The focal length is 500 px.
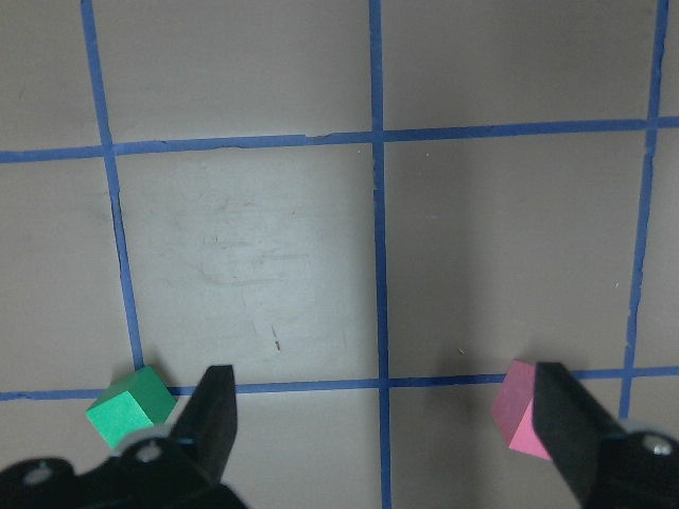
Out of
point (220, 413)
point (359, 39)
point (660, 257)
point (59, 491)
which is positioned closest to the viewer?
point (59, 491)

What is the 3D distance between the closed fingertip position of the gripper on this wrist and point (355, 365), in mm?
332

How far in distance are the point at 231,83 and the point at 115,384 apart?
0.304 m

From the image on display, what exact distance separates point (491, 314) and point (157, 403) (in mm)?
326

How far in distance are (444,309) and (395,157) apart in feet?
0.490

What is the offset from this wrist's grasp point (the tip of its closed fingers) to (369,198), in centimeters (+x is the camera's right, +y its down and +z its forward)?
(0.8, -8.7, 28.6)

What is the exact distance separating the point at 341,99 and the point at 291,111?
0.145 feet

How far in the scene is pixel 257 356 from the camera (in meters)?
0.481

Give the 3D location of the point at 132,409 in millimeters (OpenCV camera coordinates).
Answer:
(-193, 140, 443)

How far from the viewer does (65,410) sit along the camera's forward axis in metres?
0.496

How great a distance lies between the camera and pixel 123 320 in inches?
18.63

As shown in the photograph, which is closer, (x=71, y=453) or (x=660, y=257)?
(x=660, y=257)

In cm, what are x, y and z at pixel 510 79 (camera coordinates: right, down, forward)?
(13.8, -14.8, 42.2)

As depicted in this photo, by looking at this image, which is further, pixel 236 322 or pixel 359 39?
pixel 236 322

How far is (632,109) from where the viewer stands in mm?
427

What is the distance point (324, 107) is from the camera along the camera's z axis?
42.7 centimetres

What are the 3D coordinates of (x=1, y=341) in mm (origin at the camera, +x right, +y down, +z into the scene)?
(-336, 86, 479)

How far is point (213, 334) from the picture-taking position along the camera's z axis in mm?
476

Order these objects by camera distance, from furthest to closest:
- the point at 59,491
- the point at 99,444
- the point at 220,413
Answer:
the point at 99,444
the point at 220,413
the point at 59,491

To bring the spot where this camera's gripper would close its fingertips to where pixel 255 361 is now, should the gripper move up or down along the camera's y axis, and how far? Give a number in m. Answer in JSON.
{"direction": "down", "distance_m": 0.066}

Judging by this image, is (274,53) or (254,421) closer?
(274,53)

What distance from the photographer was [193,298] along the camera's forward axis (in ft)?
1.535

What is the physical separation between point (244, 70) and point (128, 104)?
0.344 feet

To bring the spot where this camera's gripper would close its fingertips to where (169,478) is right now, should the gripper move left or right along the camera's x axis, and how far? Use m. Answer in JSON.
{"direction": "left", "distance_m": 0.044}

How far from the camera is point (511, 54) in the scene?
0.417 m

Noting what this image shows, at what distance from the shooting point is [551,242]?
0.454 m

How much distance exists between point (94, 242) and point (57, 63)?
0.156 meters
